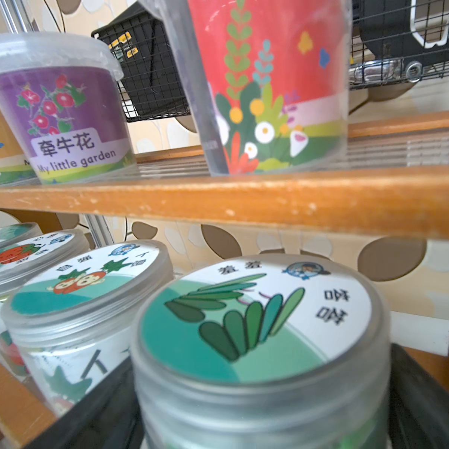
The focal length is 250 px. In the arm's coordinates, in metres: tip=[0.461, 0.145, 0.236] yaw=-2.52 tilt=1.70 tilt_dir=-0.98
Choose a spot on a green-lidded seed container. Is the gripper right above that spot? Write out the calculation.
Green-lidded seed container: pixel (254, 315)
Going straight down, the gripper lands at: (263, 362)
Gap right in the image: about 0.003 m
Gap up in the image: about -0.013 m, ignoring height (the point only appears above the landing spot because of the viewpoint)
Image right, in the arm's axes = (cos(yaw), sin(yaw)) = (cos(-2.52), sin(-2.52)) = (-0.813, -0.582)
Image up, in the arm's axes = (-sin(yaw), cos(yaw)) = (0.582, -0.813)
Move = gap right * image right + gap up * image up = 0.003 * (-0.813, -0.582) + (-0.013) * (0.582, -0.813) = (-0.010, 0.009) m
New position = tip + move = (0.461, 0.145) + (-0.010, 0.009) = (0.451, 0.154) m
Distance to move = sqrt((-0.010)^2 + 0.009^2) = 0.013 m
Lined up (within 0.02 m)? 0.013 < 0.02, so yes
